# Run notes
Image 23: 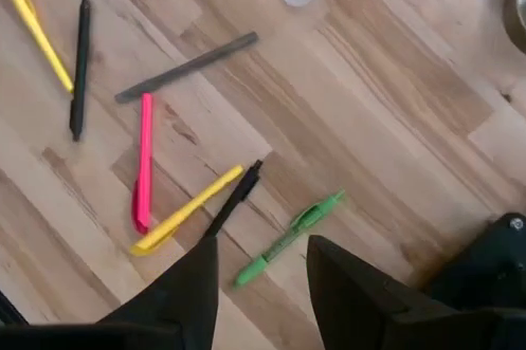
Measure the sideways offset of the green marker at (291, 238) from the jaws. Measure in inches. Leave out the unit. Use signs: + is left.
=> -1.9
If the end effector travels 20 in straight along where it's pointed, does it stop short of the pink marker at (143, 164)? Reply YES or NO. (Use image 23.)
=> NO
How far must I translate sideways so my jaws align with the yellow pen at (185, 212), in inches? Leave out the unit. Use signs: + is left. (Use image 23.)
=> 2.0
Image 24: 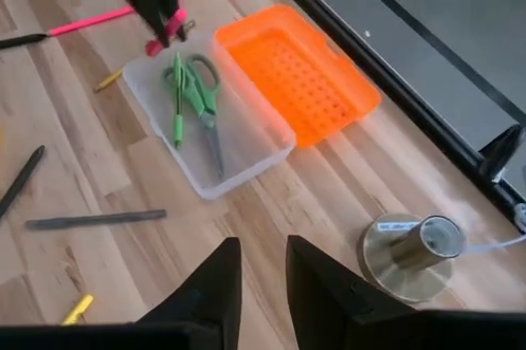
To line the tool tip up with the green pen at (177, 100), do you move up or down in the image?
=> up
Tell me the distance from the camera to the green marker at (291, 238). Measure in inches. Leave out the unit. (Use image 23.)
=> 12.8
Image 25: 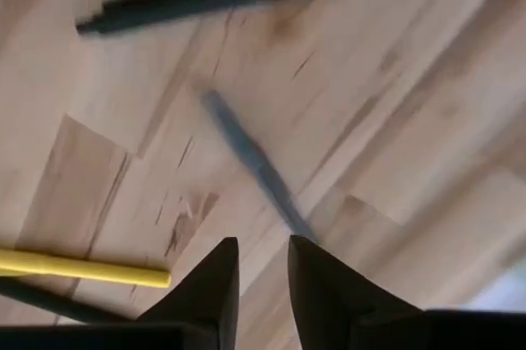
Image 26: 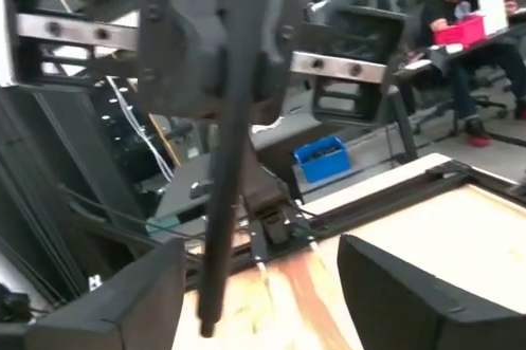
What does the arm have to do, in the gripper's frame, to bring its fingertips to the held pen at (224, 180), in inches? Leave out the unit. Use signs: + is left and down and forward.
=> [0.5, -0.9, 0.0]
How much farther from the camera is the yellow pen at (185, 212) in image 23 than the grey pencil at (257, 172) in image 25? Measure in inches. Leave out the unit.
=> 6.3
